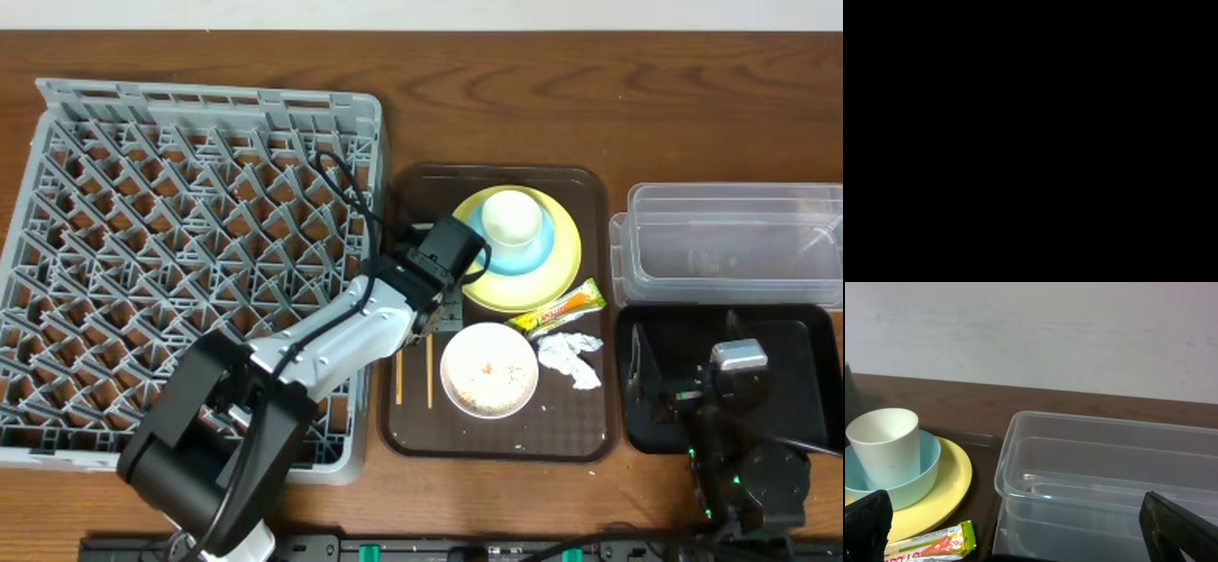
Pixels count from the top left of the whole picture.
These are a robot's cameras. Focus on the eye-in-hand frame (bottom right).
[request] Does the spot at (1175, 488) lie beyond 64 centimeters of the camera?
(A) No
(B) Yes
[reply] (A) No
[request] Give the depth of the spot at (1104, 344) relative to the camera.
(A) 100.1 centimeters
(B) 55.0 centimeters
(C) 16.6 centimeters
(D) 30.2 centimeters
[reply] (B) 55.0 centimeters
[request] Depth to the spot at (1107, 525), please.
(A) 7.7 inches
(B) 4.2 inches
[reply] (A) 7.7 inches
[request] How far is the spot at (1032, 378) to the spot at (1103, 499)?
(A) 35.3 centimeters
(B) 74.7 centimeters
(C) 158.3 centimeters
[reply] (A) 35.3 centimeters
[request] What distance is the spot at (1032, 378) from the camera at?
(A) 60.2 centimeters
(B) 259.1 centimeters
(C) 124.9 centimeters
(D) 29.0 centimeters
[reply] (A) 60.2 centimeters
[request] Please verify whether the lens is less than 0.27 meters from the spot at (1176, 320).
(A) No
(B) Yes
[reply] (A) No
